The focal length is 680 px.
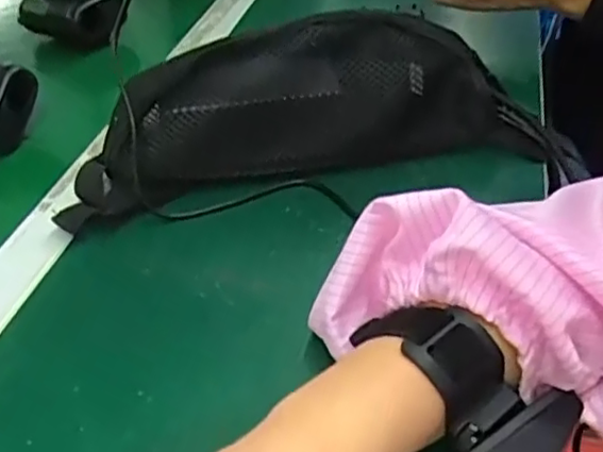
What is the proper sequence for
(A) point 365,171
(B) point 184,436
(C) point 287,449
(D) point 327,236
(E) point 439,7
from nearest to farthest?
(C) point 287,449, (B) point 184,436, (D) point 327,236, (A) point 365,171, (E) point 439,7

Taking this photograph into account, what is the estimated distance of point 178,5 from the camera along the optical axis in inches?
30.98

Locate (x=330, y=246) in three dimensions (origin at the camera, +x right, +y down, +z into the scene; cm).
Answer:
(1.8, 1.3, 42.9)

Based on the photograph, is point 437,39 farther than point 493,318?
Yes

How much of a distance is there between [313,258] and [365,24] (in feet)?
0.532

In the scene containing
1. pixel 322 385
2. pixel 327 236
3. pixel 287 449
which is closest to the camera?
pixel 287 449

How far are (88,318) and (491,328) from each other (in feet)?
0.736

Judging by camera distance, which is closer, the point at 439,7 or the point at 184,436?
the point at 184,436

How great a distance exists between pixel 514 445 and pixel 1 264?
30.8 centimetres

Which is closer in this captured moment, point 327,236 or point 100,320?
point 100,320

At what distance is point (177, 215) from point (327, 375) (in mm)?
203

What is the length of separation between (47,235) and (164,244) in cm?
7.4

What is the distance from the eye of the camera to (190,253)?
424mm

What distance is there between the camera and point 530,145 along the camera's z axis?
0.489 meters

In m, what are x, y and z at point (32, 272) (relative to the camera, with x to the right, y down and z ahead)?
(-0.161, 0.028, 0.409)

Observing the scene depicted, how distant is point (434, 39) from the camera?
0.466m

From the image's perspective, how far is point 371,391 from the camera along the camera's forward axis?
27.2cm

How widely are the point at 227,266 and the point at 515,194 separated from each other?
21.5cm

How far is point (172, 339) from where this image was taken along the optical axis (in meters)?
0.376

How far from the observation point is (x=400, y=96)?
471 millimetres

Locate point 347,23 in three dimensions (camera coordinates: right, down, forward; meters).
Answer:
(0.030, -0.135, 0.448)

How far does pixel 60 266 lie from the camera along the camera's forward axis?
416 mm

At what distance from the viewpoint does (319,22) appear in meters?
0.442
